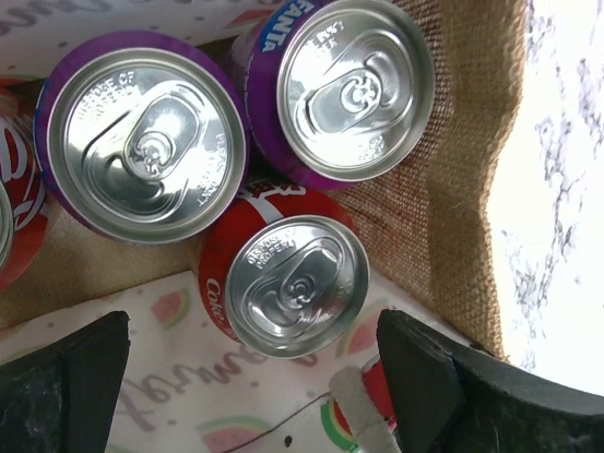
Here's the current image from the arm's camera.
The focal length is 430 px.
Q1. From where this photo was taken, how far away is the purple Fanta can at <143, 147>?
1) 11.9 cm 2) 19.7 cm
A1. 1) 11.9 cm

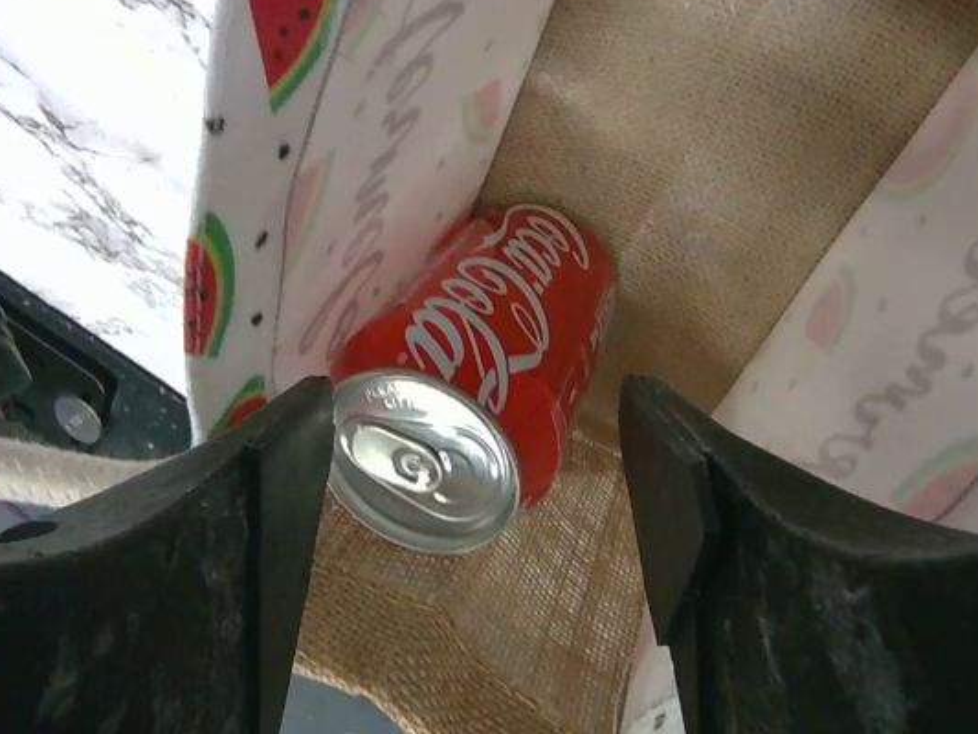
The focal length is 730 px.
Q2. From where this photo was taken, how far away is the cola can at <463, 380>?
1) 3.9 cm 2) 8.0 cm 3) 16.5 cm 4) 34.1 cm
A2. 3) 16.5 cm

